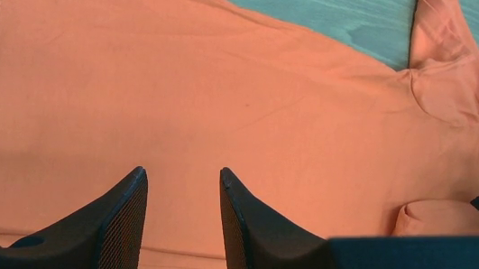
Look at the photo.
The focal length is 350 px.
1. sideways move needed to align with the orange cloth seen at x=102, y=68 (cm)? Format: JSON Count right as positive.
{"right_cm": -6.0}
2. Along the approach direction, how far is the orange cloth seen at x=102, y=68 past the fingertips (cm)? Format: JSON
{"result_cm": 11.1}
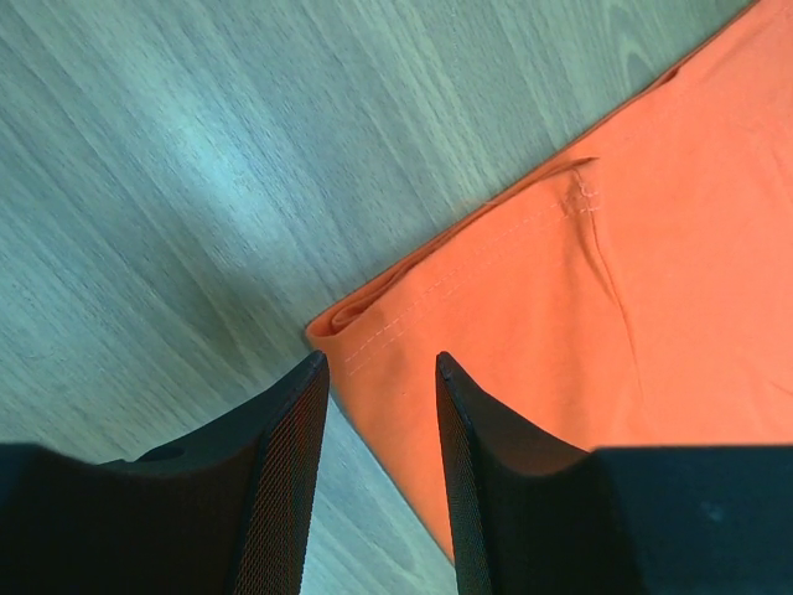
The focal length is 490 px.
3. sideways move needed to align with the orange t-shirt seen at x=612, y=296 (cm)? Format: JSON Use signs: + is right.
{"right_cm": 10.8}
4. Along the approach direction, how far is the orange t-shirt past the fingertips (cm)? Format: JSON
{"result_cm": 6.8}
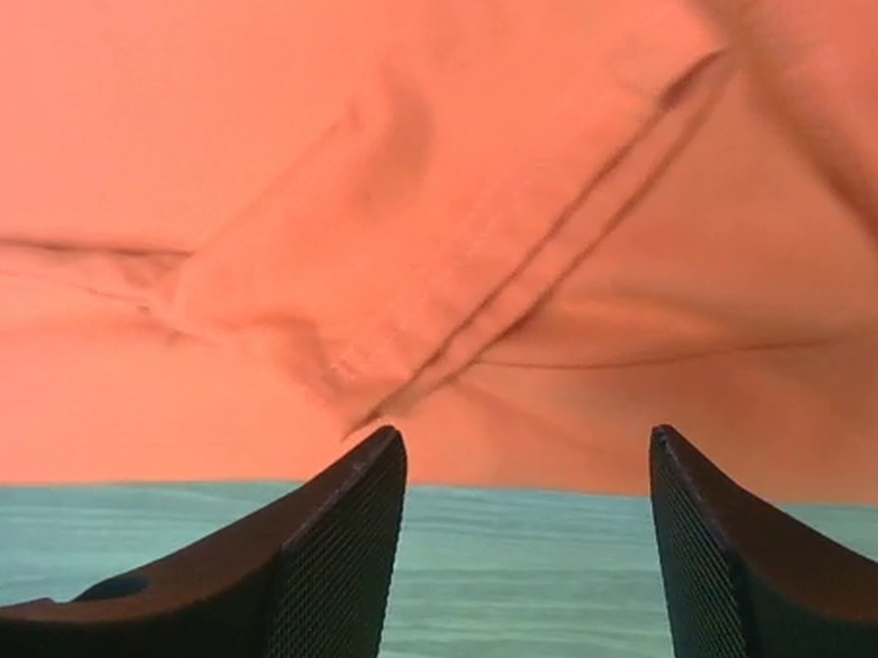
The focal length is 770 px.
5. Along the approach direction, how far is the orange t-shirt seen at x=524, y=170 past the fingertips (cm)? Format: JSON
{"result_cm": 7.5}
